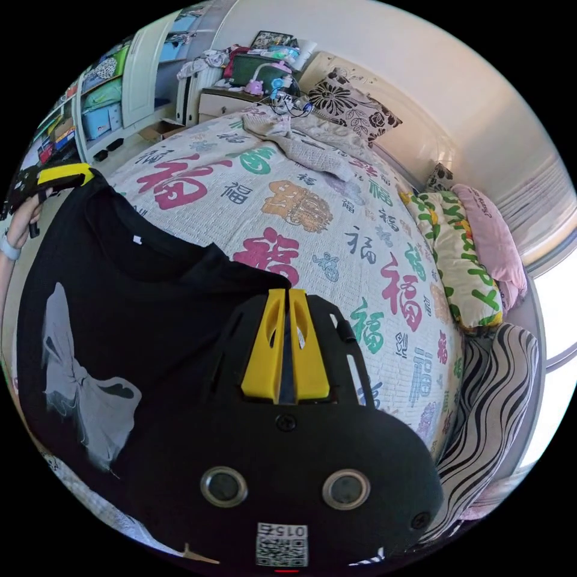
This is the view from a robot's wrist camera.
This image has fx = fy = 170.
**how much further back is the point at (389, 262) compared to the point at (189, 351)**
Approx. 23.1 centimeters

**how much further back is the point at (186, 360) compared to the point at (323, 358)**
Approx. 12.7 centimeters

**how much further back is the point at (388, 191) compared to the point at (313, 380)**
Approx. 59.4 centimeters

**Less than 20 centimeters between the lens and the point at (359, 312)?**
No

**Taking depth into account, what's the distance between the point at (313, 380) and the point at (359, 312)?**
Approx. 29.6 centimeters

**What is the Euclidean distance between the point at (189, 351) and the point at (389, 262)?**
Approx. 51.3 centimeters

